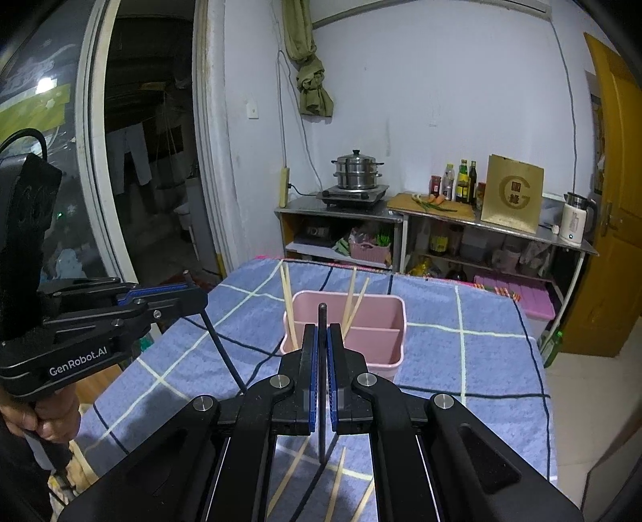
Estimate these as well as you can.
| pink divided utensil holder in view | Yes |
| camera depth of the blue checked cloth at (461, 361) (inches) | 14 |
